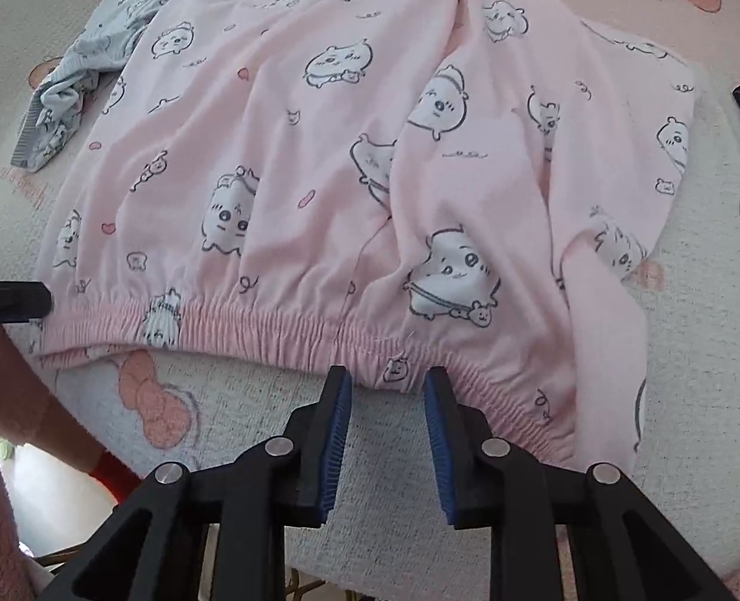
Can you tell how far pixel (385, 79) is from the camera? 157 millimetres.
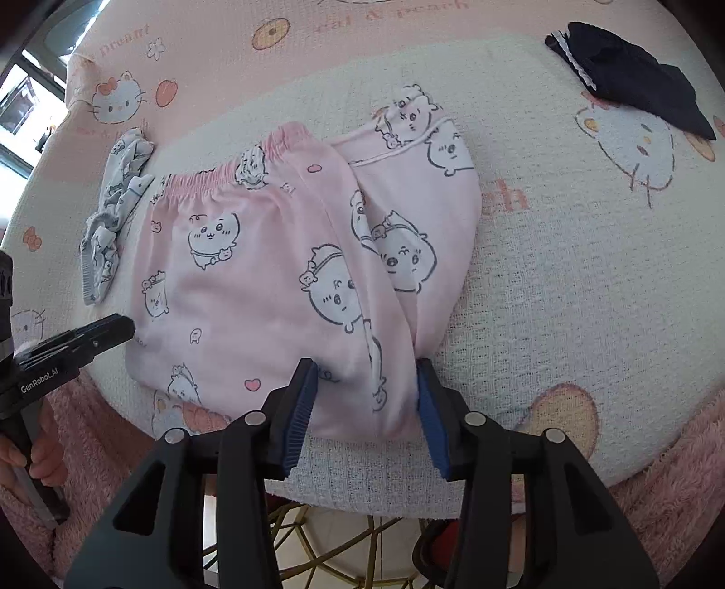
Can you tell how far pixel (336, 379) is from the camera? 114 millimetres.
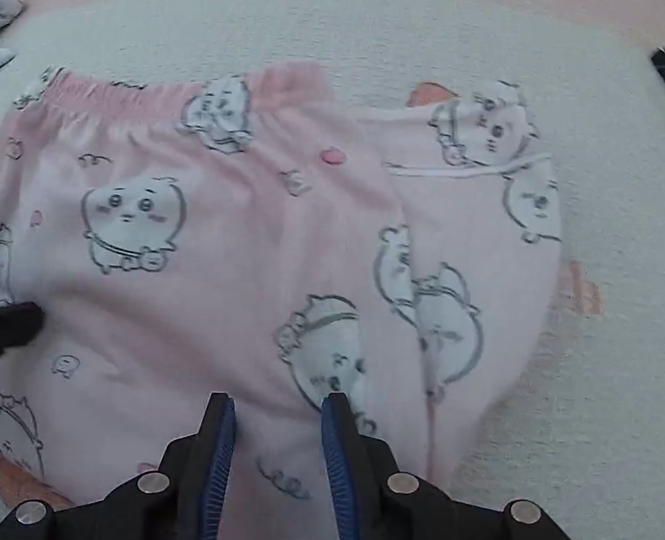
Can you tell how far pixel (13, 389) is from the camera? 121 millimetres.
